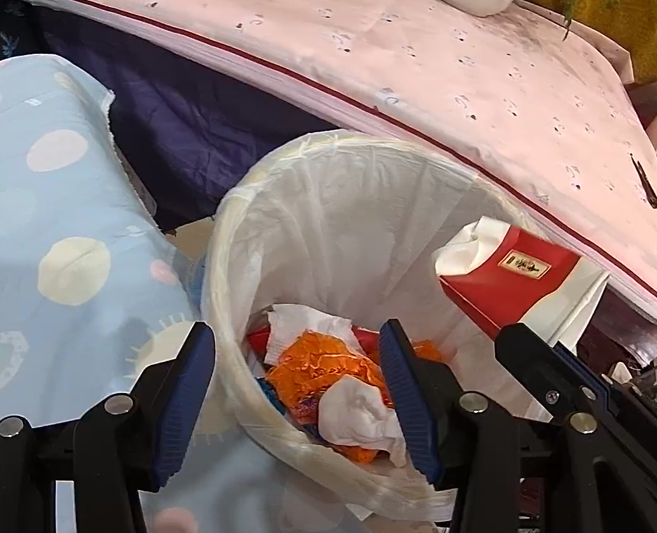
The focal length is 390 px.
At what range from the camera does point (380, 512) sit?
6.00 inches

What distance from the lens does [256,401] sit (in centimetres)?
16.5

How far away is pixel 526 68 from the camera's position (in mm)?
437

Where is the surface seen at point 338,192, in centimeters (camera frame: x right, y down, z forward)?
(0.8, -6.0, 31.3)

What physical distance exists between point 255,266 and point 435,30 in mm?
372

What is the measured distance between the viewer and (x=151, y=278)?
0.20 meters

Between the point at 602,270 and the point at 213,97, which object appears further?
the point at 213,97

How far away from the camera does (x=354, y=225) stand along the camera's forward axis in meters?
0.35

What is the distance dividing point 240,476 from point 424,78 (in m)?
0.34

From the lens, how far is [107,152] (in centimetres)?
25.6

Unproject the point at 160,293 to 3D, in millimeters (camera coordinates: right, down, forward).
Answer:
(-90, 16, 196)

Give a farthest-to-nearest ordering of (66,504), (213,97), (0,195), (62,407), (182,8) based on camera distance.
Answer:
1. (213,97)
2. (182,8)
3. (0,195)
4. (62,407)
5. (66,504)

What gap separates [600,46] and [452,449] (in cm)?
93.7

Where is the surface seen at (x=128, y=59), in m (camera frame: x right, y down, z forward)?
(-0.330, -0.340, 0.517)

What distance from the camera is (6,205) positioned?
18.9cm

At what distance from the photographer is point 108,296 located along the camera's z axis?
0.18 m

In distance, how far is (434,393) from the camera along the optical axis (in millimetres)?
88

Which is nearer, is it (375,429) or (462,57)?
(375,429)

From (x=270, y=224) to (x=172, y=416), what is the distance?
0.682 feet

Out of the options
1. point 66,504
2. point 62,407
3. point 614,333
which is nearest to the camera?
point 66,504

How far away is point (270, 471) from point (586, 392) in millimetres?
138

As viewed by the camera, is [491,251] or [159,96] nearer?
[491,251]

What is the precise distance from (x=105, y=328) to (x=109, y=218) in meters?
0.07
